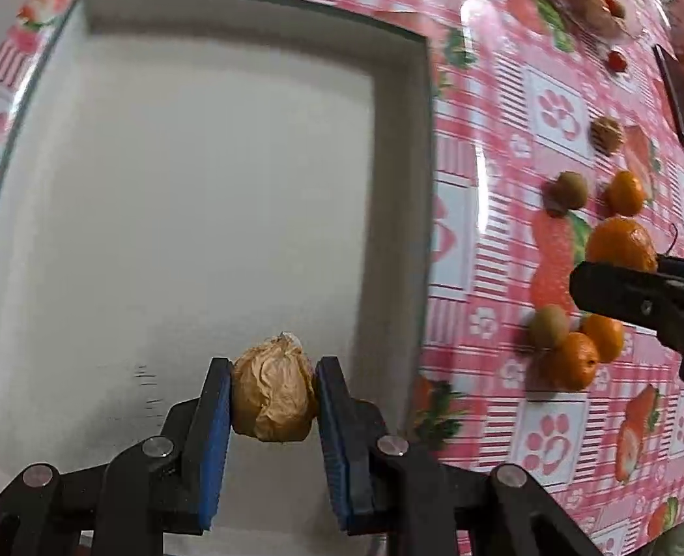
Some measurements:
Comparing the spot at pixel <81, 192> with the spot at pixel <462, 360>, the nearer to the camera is the spot at pixel <81, 192>.
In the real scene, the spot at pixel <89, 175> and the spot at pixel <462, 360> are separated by 24.8 cm, point to point.
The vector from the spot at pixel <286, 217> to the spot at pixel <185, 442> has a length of 15.5 cm.
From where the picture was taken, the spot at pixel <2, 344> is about 16.3 cm away.
